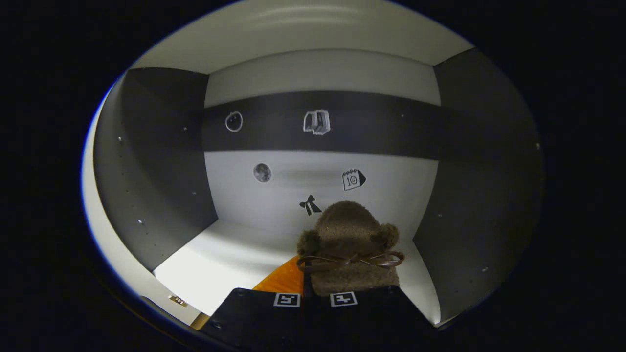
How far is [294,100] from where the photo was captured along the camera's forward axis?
0.773 feet

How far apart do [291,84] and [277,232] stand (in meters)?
0.344

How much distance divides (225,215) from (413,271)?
0.436 m

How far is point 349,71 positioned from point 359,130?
0.422 ft

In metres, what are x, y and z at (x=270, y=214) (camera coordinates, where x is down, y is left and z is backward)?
(0.082, 0.092, -0.312)

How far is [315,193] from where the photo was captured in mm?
281

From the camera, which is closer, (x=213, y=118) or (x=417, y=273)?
(x=417, y=273)

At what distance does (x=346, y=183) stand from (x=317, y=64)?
0.256 metres

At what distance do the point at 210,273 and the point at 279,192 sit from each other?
227mm

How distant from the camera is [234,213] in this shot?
332 millimetres

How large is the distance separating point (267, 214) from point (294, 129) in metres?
0.202

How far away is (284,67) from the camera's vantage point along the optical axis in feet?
0.710

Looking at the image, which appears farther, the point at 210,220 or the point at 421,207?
the point at 210,220

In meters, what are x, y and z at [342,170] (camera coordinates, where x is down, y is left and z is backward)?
(-0.018, -0.048, -0.261)

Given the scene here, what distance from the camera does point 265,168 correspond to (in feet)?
0.921

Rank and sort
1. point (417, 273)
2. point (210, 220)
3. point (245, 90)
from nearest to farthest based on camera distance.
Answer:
1. point (417, 273)
2. point (245, 90)
3. point (210, 220)

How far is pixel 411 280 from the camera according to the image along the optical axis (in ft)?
0.560

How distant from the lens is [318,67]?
0.689ft

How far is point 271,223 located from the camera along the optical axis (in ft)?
1.049

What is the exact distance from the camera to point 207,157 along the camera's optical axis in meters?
0.294

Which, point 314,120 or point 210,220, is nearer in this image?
point 314,120

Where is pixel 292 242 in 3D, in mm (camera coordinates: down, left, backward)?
(148, 45, -300)

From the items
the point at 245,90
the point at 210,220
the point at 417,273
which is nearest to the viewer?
the point at 417,273
